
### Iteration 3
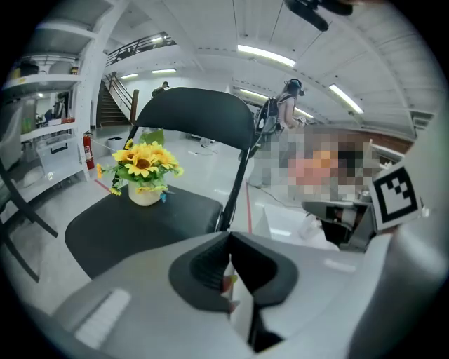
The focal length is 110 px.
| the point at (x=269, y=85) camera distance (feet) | 11 |

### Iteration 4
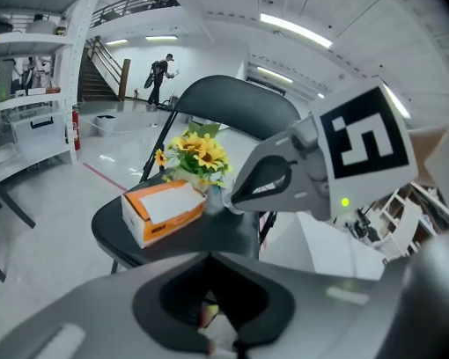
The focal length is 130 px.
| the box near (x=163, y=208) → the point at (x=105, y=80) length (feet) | 17 |

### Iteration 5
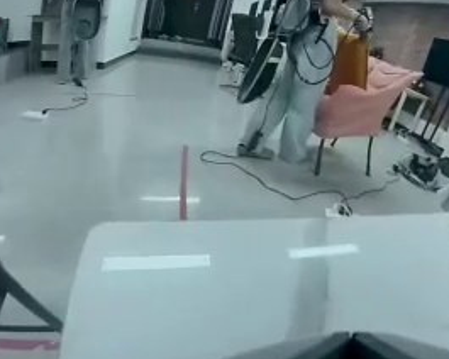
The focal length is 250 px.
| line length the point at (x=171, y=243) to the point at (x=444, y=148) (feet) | 13 |
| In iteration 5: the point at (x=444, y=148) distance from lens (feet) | 9 |
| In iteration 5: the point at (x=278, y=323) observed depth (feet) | 1 |
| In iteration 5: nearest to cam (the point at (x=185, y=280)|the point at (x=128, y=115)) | point at (x=185, y=280) |
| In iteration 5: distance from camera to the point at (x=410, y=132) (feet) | 11 |
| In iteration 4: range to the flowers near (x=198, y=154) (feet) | 1 |
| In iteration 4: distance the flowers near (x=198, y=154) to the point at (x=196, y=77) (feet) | 14 |
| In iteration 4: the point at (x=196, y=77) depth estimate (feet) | 11 |
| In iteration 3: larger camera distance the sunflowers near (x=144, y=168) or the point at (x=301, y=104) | point at (x=301, y=104) |
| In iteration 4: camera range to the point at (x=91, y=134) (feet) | 4 |
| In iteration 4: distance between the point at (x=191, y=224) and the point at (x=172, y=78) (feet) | 16 |
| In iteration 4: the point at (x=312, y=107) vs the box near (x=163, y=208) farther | box near (x=163, y=208) |
